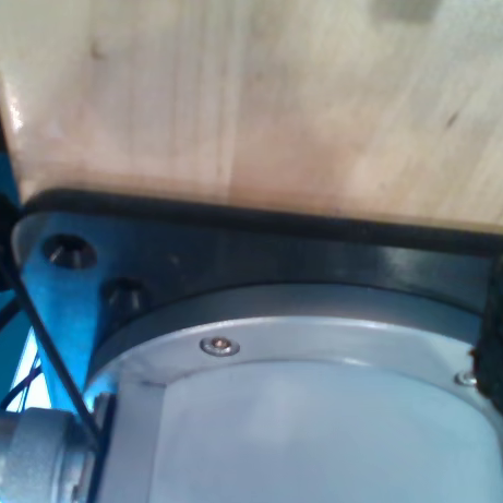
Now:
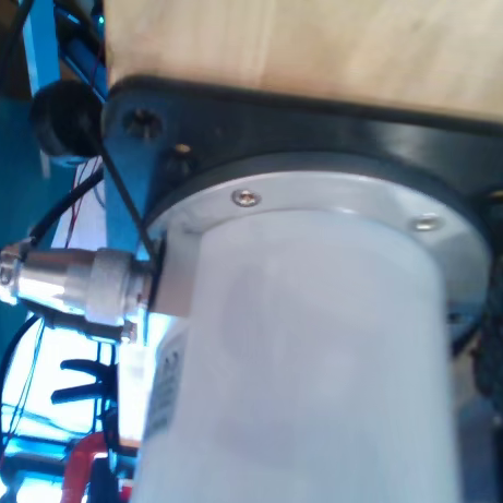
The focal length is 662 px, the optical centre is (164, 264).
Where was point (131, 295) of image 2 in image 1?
[66, 479]
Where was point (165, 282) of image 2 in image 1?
[115, 456]
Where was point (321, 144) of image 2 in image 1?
[319, 273]
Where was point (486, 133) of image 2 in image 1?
out of view
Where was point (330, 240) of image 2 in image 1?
[339, 403]
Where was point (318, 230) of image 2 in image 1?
[321, 388]
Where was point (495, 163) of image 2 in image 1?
out of view
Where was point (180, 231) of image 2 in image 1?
[135, 383]
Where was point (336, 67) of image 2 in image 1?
[335, 175]
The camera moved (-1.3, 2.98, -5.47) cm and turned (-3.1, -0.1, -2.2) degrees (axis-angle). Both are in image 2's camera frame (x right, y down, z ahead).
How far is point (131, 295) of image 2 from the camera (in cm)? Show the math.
In image 1: (66, 479)
Lens distortion: small
Corrected for the turn = (66, 479) rotated by (3.1, 0.1, 2.2) degrees = (61, 436)
Parallax in y = 436 - 295 = 141 px
Pixels from centre = 436 - 264 = 172 px
Depth = (focal length * move down - pixels from centre * move ahead) / parallax = (662 * 2.98 - 172 * (-5.47)) / 141 = (1972.76 - (-940.84)) / 141 = 2913.6 / 141 = 20.7 cm
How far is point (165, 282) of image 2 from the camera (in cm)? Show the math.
In image 1: (115, 456)
Lens distortion: small
Corrected for the turn = (115, 456) rotated by (3.1, 0.1, 2.2) degrees = (110, 416)
Parallax in y = 416 - 282 = 134 px
Pixels from centre = 416 - 264 = 152 px
Depth = (focal length * move down - pixels from centre * move ahead) / parallax = (662 * 2.98 - 152 * (-5.47)) / 134 = (1972.76 - (-831.44)) / 134 = 2804.2 / 134 = 20.9 cm
